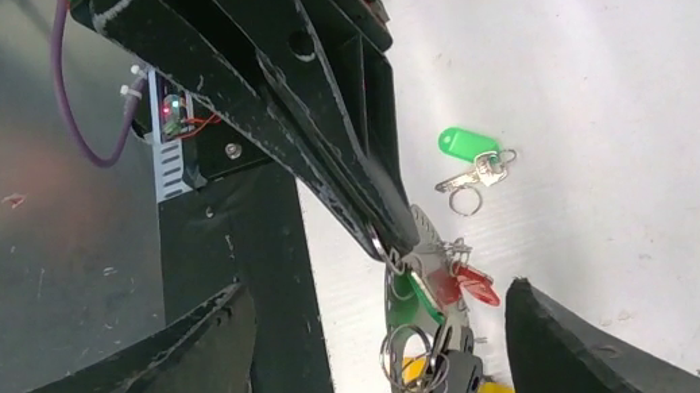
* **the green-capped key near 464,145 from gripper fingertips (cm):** 30.2
